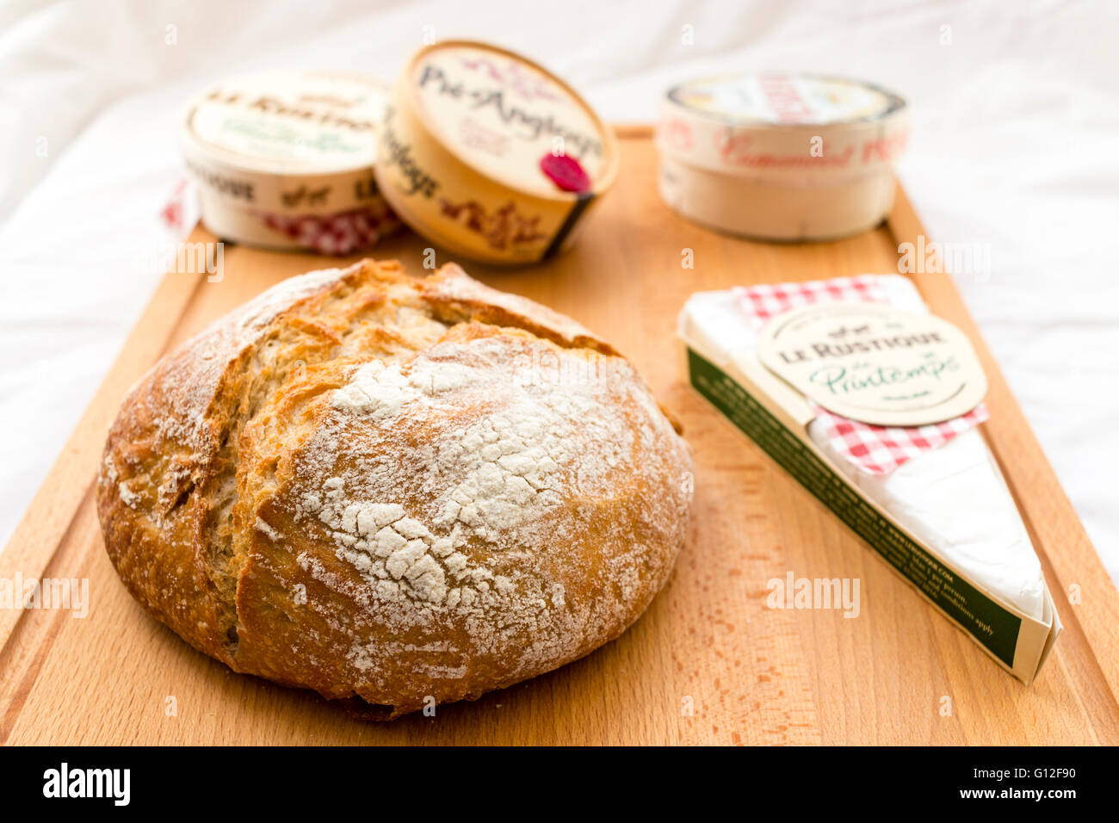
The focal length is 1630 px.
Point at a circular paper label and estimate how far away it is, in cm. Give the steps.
Position in the image: (787, 99)
Edge pixels: (668, 94), (903, 103)
Apparent span = √((903 - 668)² + (103 - 94)²) = 235 px
True span ≈ 10.8 cm
Depth = focal length × true span / apparent span = 1630 × 10.8 / 235 = 74.9 cm
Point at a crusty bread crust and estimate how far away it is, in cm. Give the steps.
Position in the image: (392, 490)
Edge pixels: (102, 485), (689, 494)
Apparent span = √((689 - 102)² + (494 - 485)²) = 587 px
True span ≈ 17.9 cm
Depth = focal length × true span / apparent span = 1630 × 17.9 / 587 = 49.7 cm
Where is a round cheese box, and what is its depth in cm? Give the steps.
Position in the image: (782, 155)
Edge pixels: (660, 152), (898, 155)
Apparent span = √((898 - 660)² + (155 - 152)²) = 238 px
True span ≈ 10.6 cm
Depth = focal length × true span / apparent span = 1630 × 10.6 / 238 = 72.6 cm
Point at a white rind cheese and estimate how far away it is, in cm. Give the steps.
Position in the image: (921, 483)
Edge pixels: (709, 291), (1041, 584)
Apparent span = √((1041 - 709)² + (584 - 291)²) = 443 px
True span ≈ 14.5 cm
Depth = focal length × true span / apparent span = 1630 × 14.5 / 443 = 53.4 cm
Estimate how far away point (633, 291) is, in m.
0.699
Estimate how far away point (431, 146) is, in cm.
66.8
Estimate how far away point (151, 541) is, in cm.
50.4
